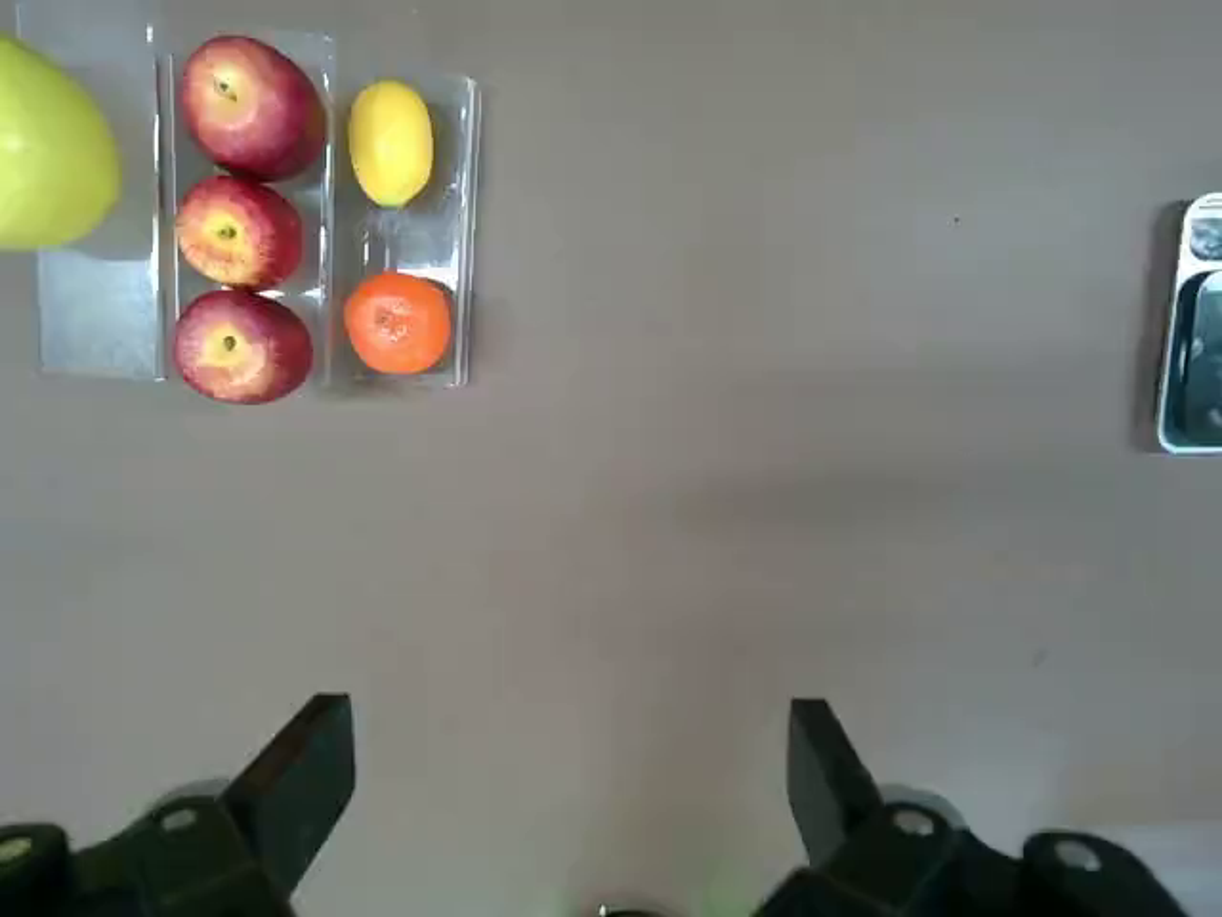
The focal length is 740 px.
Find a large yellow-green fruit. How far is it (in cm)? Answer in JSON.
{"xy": [58, 142], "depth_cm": 38.9}
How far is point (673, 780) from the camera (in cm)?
68.5
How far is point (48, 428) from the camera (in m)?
0.614
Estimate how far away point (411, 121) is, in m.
0.503
